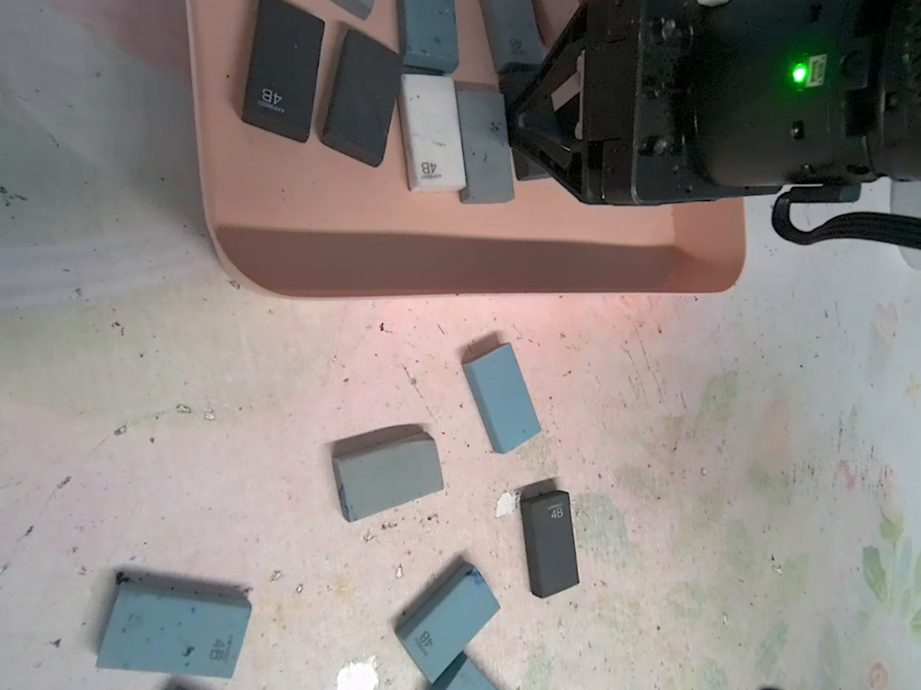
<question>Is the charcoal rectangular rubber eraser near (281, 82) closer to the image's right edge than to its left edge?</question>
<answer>no</answer>
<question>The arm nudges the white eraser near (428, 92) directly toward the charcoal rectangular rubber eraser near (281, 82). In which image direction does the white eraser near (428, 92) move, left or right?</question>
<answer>left</answer>
